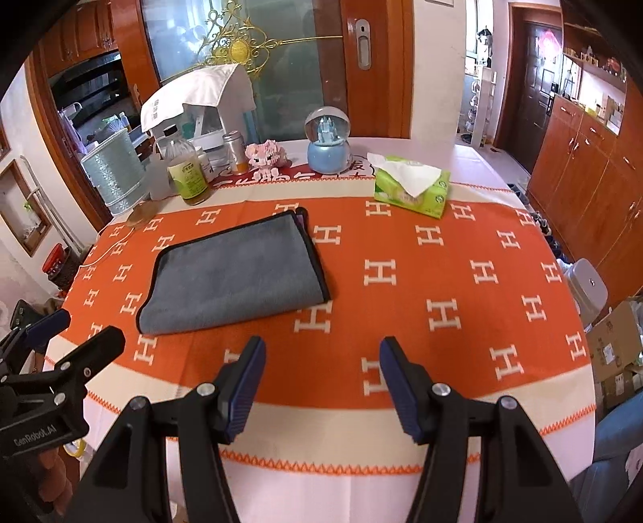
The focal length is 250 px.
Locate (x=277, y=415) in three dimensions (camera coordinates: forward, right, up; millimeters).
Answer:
(245, -52, -158)

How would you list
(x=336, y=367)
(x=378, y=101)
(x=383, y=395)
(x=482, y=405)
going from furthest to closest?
(x=378, y=101) > (x=336, y=367) > (x=383, y=395) > (x=482, y=405)

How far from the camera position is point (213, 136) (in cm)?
52.9

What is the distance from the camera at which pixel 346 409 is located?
24.4 cm

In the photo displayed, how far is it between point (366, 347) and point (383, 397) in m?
0.065

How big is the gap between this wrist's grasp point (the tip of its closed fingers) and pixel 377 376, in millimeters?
168

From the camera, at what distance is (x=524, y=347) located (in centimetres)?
25.0

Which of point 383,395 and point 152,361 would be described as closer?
point 383,395

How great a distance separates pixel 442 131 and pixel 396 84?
212mm

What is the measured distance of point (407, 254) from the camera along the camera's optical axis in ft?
1.206

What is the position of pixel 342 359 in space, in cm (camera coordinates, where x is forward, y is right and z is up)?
(28.0, 2.4, -9.9)

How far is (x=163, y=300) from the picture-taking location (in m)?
0.336

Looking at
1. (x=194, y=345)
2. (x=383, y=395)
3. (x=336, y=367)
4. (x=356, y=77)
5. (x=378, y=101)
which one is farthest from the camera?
(x=378, y=101)

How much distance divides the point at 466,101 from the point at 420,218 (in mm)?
3094

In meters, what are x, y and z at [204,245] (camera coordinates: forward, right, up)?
(0.406, -0.213, 0.056)

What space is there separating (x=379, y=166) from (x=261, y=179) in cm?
29.2

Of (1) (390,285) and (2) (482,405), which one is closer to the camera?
(2) (482,405)

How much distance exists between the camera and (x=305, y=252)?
0.362 meters

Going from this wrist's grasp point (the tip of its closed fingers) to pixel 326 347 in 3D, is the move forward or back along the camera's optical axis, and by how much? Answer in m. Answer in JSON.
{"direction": "forward", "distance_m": 0.162}

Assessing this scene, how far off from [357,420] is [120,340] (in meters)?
0.238

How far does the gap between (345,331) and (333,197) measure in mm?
280

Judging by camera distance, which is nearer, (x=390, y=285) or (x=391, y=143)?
(x=390, y=285)

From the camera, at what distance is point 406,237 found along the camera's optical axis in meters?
0.388

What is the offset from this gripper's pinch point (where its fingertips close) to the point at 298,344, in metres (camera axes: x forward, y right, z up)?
(0.168, -0.030, -0.047)

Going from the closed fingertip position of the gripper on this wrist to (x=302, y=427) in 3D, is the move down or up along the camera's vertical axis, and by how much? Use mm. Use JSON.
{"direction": "down", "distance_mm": 130}

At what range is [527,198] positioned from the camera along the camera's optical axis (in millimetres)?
1531

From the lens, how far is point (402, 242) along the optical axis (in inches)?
15.09
